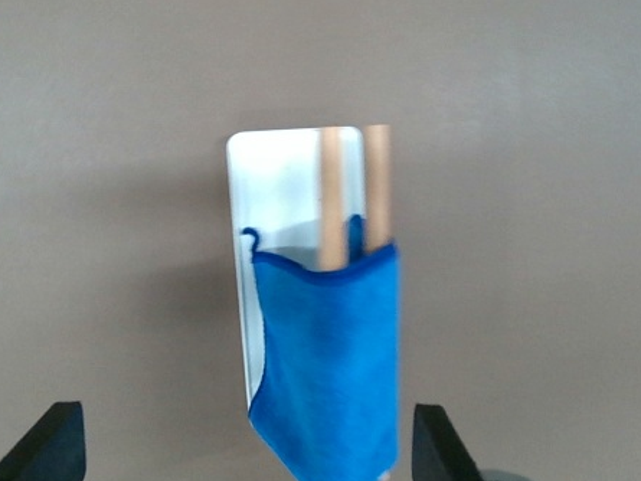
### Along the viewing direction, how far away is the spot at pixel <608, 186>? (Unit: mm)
The camera is 547 millimeters from the spot at pixel <608, 186>.

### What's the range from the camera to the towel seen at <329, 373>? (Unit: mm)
344 millimeters or so.

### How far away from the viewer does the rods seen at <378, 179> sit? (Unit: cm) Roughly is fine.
I'd estimate 36 centimeters.

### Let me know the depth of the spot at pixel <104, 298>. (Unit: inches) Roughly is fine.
Looks like 16 inches.

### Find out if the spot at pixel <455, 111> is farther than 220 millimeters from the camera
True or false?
True

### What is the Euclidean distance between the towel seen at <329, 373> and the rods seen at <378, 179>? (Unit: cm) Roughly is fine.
I get 13 centimeters.

